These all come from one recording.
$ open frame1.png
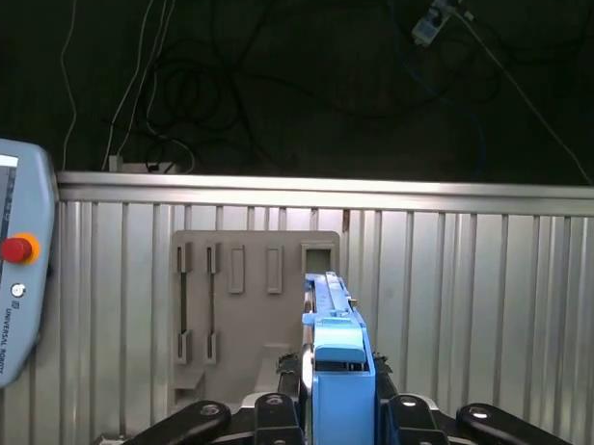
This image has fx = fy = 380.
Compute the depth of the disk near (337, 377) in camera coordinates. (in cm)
12.4 centimetres.

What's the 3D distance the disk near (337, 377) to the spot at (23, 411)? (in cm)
55.2 centimetres

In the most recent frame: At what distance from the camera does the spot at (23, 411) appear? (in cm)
Looks like 48.9 centimetres.

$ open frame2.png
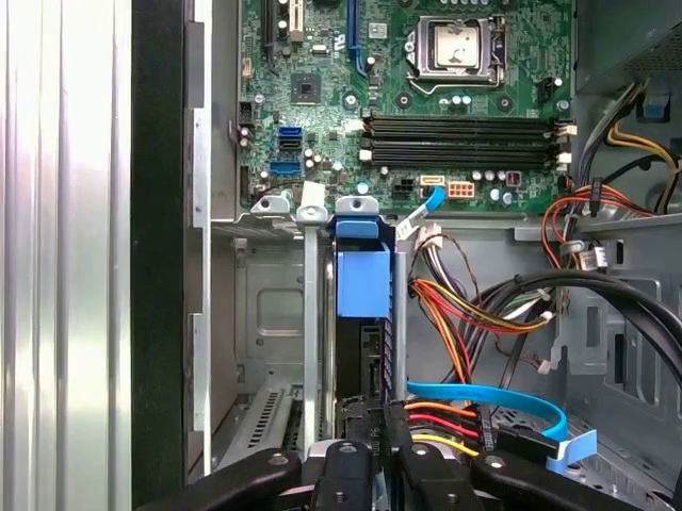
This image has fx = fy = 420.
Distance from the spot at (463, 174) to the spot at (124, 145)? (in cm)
The distance is about 25.9 centimetres.

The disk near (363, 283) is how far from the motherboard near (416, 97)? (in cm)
Roughly 19.7 centimetres in a straight line.

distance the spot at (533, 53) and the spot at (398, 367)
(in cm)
They're about 27.0 centimetres apart.

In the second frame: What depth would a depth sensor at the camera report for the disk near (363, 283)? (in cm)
Depth: 17.1 centimetres.

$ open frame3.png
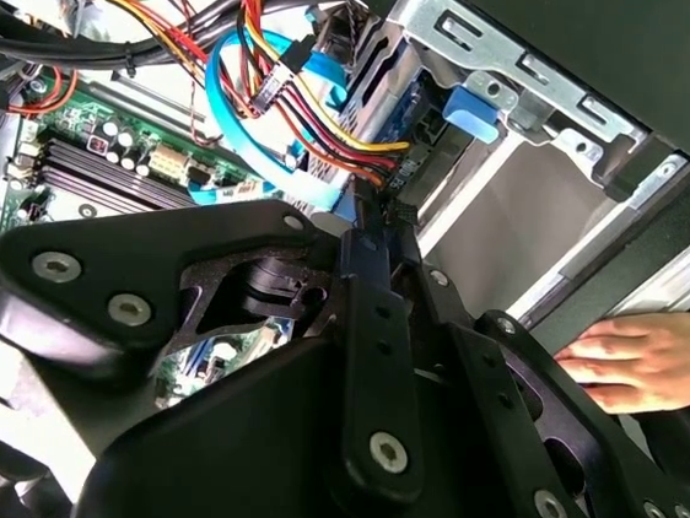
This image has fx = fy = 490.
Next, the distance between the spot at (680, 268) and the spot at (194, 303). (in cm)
About 42.2 centimetres.

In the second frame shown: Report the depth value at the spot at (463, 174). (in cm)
Roughly 31.0 centimetres.

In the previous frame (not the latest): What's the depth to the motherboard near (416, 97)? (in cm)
The depth is 31.1 centimetres.

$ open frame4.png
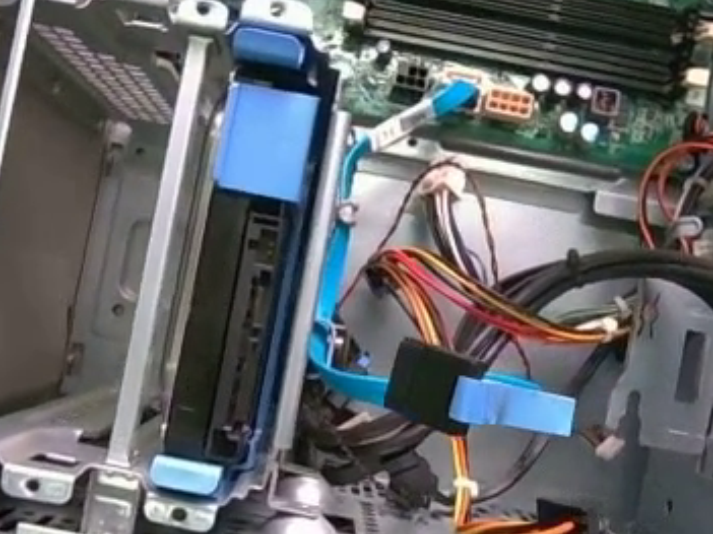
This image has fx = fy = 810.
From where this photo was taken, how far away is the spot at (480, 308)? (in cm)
28.6 centimetres or so.

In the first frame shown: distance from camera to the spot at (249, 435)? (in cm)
Roughly 10.0 centimetres.

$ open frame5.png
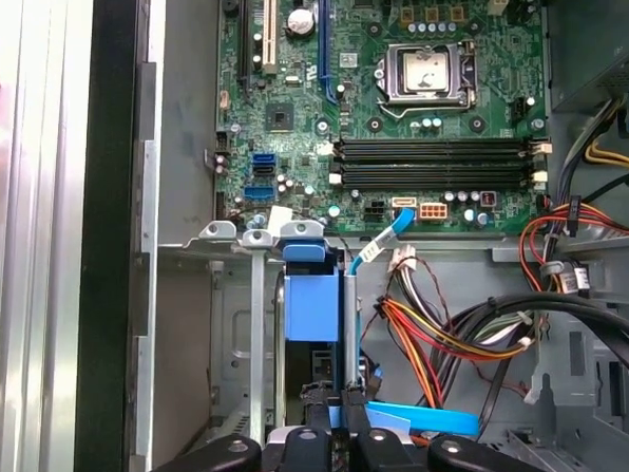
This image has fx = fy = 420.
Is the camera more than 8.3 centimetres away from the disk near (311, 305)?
yes

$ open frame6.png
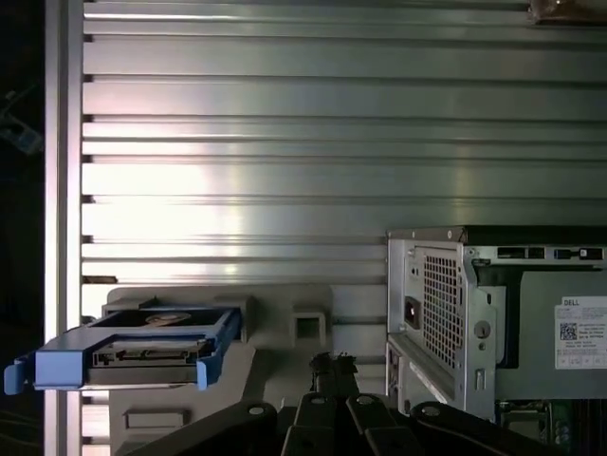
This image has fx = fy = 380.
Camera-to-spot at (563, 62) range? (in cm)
Roughly 37.6 centimetres.

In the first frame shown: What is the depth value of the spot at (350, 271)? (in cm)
It's 47.5 centimetres away.

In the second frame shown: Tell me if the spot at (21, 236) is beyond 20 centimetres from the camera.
yes

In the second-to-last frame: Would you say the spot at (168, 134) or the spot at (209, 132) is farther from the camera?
I think the spot at (209, 132).

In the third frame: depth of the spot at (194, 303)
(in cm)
Looks like 9.6 centimetres.

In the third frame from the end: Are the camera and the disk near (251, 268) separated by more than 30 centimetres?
no

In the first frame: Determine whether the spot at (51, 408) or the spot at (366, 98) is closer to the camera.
The spot at (51, 408), it seems.

